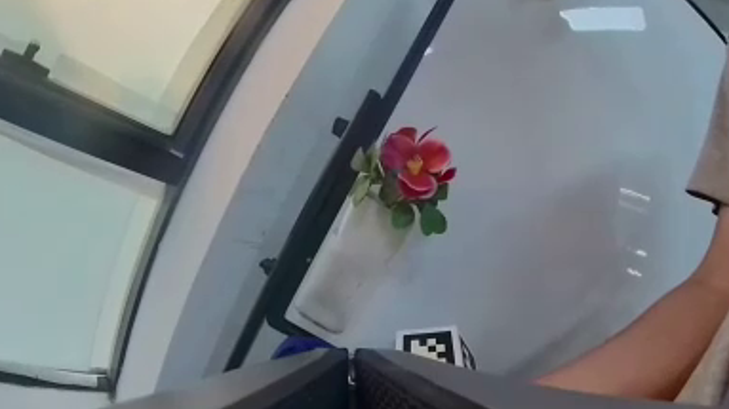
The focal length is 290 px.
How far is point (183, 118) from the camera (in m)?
0.59
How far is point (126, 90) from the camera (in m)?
0.51
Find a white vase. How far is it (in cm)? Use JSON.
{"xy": [354, 255], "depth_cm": 28.3}
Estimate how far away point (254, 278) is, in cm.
51.0
